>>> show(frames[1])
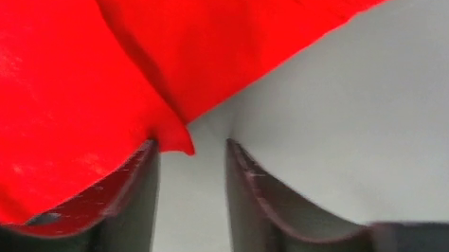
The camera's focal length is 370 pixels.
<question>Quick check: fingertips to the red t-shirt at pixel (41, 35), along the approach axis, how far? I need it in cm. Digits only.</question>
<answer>1.9</answer>
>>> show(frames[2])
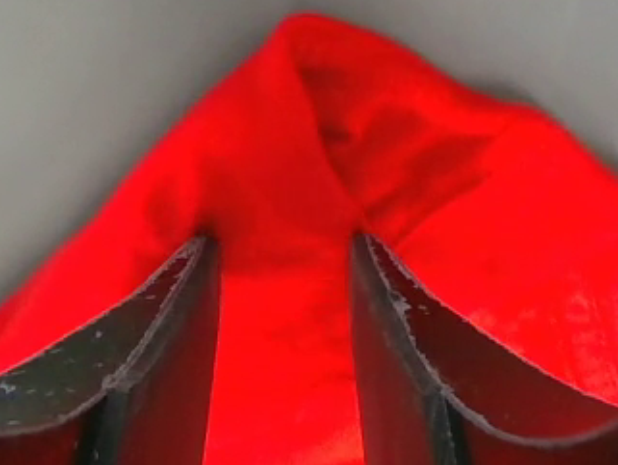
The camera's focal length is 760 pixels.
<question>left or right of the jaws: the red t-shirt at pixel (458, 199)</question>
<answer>right</answer>
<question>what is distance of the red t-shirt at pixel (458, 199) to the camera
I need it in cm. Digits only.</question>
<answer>14.2</answer>
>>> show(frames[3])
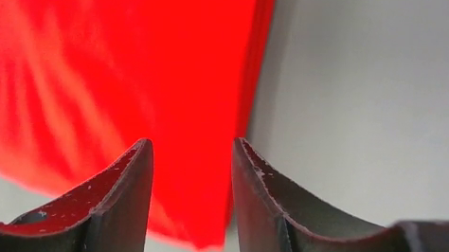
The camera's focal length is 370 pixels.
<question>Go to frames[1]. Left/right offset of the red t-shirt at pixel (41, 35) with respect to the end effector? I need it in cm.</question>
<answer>5.2 left</answer>
